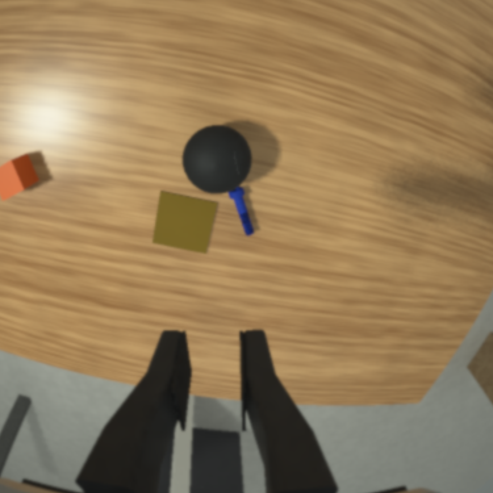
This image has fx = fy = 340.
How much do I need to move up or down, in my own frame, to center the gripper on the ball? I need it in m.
0.032 m up

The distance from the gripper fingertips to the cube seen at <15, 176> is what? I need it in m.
0.288 m

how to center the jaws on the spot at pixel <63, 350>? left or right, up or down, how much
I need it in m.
0.241 m to the left / 0.230 m down

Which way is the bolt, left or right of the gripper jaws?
Right

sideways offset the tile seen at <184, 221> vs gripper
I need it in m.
0.046 m to the left

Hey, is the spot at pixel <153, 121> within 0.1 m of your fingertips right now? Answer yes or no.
No

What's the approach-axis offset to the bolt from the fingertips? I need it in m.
0.222 m

